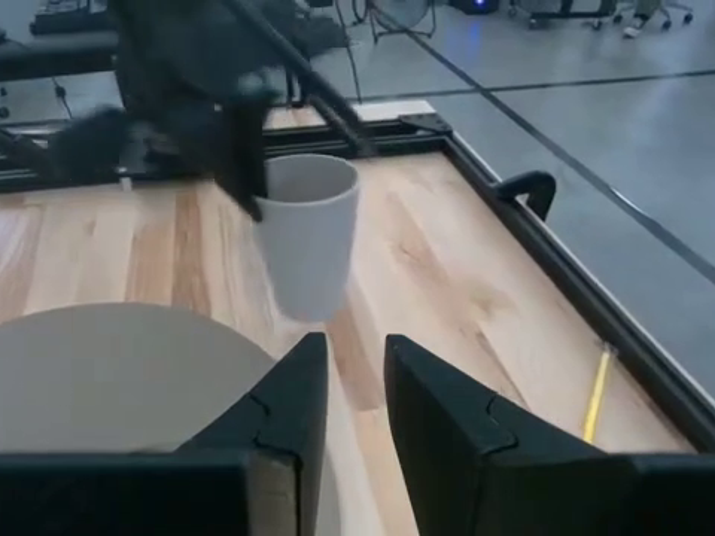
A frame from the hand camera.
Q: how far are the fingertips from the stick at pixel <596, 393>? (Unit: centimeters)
32.7 cm.
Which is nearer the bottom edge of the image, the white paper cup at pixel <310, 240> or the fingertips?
The fingertips.
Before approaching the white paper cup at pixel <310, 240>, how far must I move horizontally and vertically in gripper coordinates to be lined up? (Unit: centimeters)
Left by 1.2 cm; down by 4.2 cm.
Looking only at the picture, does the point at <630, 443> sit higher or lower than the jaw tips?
Lower.
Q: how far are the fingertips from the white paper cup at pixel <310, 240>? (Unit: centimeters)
22.7 cm.
